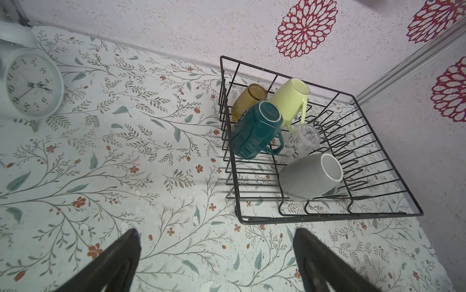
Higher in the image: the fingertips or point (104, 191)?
Point (104, 191)
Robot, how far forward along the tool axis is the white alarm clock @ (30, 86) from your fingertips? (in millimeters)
201 millimeters
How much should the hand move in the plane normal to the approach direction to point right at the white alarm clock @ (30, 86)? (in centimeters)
Left: 29.6 centimeters / up: 5.1 centimeters
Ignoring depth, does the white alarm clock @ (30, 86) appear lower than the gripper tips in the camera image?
No
